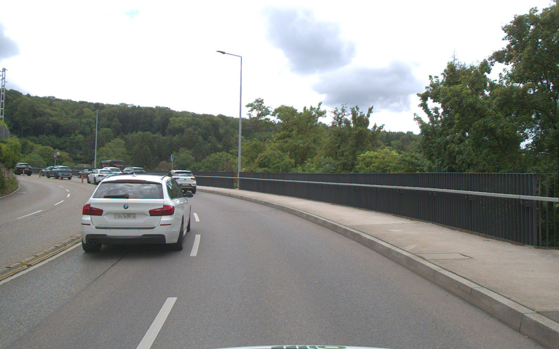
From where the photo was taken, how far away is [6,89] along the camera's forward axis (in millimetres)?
40813

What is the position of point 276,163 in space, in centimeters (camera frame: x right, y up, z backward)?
(-63, 62, -3717)

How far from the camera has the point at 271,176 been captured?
30527 millimetres

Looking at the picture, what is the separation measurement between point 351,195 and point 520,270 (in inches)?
500

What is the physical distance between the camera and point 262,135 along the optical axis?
47857mm

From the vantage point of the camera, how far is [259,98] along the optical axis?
46675 mm

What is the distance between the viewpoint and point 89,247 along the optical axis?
754 centimetres

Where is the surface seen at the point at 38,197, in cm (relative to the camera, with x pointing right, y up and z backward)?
(-1406, -142, -2692)

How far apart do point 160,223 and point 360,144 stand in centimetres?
2045

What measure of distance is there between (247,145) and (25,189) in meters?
21.6

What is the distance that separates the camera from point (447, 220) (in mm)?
11962

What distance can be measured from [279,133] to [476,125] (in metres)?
33.4

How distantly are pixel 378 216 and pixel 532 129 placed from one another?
487cm

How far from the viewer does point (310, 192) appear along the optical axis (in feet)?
79.7

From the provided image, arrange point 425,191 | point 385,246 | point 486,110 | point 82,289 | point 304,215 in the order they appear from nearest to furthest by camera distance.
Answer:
point 82,289 → point 385,246 → point 425,191 → point 486,110 → point 304,215

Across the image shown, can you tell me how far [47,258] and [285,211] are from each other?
1106 cm

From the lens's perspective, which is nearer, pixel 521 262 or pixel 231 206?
pixel 521 262

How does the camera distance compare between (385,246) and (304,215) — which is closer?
(385,246)

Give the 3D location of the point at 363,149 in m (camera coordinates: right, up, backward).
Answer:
(4.58, 1.22, -27.09)

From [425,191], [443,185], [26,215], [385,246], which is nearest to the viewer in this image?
[385,246]

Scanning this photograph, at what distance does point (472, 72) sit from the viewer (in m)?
16.8

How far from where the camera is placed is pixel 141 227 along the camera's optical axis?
25.4 feet

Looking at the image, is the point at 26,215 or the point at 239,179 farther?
the point at 239,179
